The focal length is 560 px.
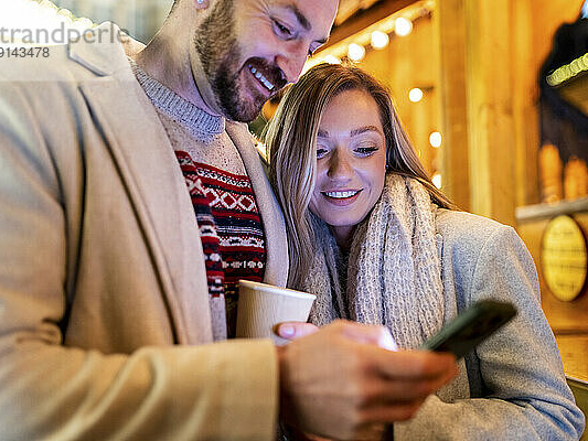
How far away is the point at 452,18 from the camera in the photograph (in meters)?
2.89

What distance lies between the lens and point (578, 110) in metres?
3.91

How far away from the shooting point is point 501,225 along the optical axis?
1.22 m

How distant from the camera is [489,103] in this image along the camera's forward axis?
2.55 metres

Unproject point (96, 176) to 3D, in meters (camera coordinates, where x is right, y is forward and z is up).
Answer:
(-0.28, 0.80, 0.06)

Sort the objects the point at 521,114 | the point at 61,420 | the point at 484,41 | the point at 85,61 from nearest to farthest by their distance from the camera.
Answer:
the point at 61,420 → the point at 85,61 → the point at 484,41 → the point at 521,114

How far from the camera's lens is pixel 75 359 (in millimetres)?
688

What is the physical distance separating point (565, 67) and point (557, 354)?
3277 millimetres

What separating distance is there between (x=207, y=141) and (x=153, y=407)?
2.01 ft

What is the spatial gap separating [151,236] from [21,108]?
0.81ft

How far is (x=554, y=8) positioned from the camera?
371cm

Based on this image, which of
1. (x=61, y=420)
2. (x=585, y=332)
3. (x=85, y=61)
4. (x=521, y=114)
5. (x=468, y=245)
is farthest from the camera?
(x=521, y=114)

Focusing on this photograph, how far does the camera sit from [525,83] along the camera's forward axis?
379 cm

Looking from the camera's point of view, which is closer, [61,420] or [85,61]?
[61,420]

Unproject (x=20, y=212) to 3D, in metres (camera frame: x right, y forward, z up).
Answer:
(-0.35, 0.71, 0.01)

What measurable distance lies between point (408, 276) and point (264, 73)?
55 centimetres

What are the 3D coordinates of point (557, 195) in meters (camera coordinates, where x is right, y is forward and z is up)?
(1.75, 3.67, 0.16)

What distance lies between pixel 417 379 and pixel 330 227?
0.86 metres

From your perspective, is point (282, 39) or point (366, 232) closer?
point (282, 39)

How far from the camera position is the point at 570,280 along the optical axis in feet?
7.72

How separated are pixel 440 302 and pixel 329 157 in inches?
17.4

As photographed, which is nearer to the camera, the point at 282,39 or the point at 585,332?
the point at 282,39

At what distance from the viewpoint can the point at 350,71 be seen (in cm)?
146
